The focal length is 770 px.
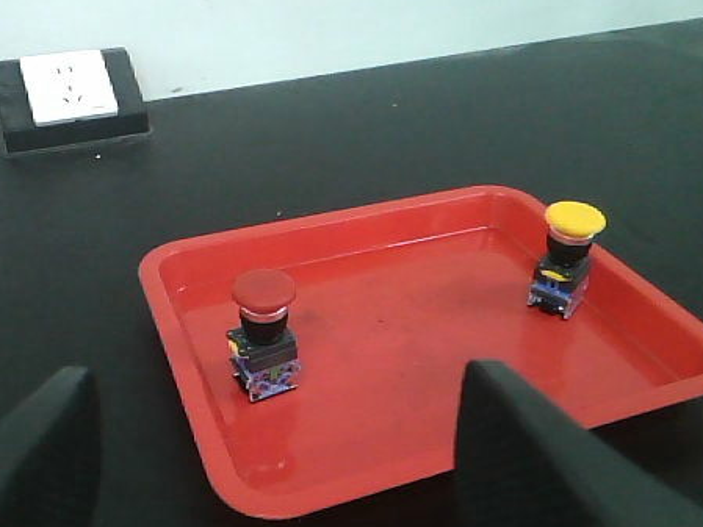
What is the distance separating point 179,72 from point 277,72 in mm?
127

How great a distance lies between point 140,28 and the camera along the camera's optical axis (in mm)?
854

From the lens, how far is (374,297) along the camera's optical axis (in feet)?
1.912

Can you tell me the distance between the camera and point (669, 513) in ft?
0.274

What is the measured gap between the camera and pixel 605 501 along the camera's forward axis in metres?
0.084

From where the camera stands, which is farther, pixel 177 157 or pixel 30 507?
pixel 177 157

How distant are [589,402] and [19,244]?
1.482 feet

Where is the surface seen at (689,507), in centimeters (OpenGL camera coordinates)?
(3.5, -2.5, -8.6)

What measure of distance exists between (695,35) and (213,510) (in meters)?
1.052

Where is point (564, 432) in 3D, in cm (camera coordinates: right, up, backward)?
(2.6, -2.1, -10.0)

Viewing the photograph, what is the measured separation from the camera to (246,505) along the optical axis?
384 millimetres

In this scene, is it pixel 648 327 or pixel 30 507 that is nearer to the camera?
pixel 30 507

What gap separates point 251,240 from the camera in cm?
59.1

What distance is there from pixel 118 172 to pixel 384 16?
1.413 ft

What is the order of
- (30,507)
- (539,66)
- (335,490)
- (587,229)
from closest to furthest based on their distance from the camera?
(30,507)
(335,490)
(587,229)
(539,66)

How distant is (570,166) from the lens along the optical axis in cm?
79.0

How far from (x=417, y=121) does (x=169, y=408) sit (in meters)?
0.505

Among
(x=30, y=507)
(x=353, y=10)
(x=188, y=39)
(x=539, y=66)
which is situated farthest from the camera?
(x=539, y=66)

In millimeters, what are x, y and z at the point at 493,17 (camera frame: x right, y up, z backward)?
(195, 337, -1071)

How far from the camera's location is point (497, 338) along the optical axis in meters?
0.549

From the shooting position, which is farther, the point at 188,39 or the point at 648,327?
the point at 188,39

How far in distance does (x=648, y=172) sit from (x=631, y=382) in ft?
1.083

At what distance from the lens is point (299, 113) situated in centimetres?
88.1
